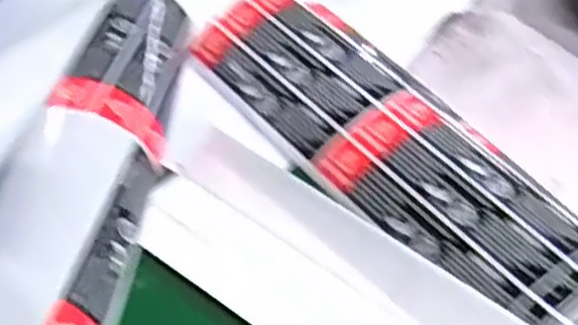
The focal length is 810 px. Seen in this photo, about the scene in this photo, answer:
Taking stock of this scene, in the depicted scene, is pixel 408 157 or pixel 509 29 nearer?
pixel 408 157

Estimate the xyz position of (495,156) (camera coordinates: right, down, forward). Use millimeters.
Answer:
(102, -3, 405)

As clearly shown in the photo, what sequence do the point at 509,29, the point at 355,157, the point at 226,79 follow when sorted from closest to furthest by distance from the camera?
the point at 355,157, the point at 226,79, the point at 509,29

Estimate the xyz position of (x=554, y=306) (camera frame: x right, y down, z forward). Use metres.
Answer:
(0.110, 0.060, 0.344)

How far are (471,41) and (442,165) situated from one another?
0.156 meters

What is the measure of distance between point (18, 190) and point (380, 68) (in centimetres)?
19.8

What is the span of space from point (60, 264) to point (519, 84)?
0.962ft

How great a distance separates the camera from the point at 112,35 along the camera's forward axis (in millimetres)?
416

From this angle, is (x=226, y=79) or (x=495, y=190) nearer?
(x=495, y=190)

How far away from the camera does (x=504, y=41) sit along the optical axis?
512 mm

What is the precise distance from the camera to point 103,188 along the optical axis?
0.343m

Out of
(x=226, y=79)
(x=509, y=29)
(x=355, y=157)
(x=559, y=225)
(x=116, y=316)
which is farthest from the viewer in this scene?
(x=509, y=29)

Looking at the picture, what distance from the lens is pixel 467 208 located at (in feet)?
1.232

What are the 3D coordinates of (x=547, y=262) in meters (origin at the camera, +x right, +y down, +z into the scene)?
(0.111, 0.043, 0.354)

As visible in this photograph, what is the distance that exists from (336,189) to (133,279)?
113mm

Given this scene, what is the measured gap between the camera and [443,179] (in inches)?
15.21

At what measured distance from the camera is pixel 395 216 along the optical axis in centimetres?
38.2

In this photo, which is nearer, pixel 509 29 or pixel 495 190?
pixel 495 190

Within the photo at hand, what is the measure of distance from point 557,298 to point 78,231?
200mm

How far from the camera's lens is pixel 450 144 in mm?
403

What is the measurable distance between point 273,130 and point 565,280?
0.543ft

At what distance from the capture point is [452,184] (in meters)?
0.384

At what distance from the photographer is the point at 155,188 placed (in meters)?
0.383
